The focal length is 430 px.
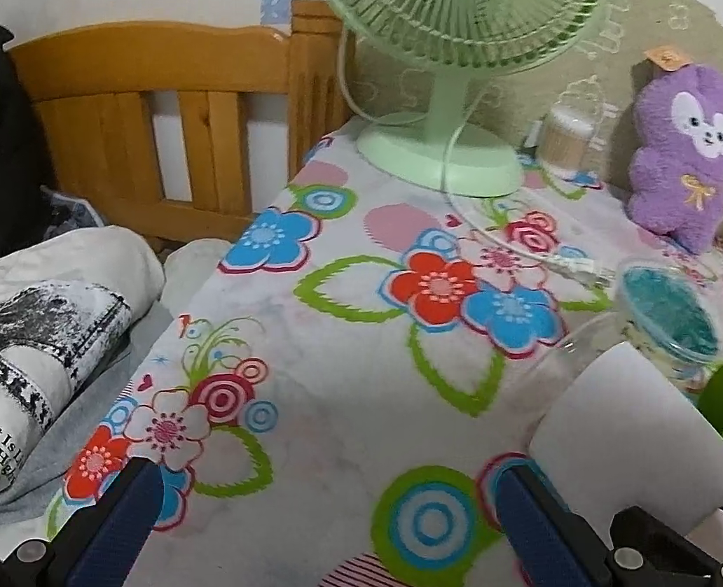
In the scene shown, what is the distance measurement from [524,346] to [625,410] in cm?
11.2

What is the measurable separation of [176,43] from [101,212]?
1.217 feet

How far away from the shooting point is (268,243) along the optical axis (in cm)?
28.9

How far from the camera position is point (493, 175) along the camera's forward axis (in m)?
0.386

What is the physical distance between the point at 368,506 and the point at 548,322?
0.171 m

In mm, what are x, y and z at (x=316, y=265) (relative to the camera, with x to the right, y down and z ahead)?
(-29, -18, 276)

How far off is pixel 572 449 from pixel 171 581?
163 millimetres

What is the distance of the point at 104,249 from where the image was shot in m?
0.437

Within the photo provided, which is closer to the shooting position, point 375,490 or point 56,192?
point 375,490

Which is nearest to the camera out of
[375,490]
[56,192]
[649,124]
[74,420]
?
[375,490]

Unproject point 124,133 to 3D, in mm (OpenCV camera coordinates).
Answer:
(-359, -260, 566)

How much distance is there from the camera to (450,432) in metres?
0.196

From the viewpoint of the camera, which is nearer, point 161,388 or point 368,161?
point 161,388

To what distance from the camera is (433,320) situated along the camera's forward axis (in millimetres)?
251

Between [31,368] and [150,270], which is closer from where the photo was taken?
[31,368]

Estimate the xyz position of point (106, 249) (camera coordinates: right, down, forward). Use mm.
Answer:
(-293, -59, 438)

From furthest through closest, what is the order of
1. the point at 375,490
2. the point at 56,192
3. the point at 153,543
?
the point at 56,192 → the point at 375,490 → the point at 153,543

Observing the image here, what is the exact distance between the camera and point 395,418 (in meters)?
0.199

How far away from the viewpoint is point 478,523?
16.2cm

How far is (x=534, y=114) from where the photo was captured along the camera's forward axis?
1.518ft

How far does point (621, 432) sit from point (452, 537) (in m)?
0.081

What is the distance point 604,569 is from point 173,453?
17.3 cm

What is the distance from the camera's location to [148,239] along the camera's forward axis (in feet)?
2.259
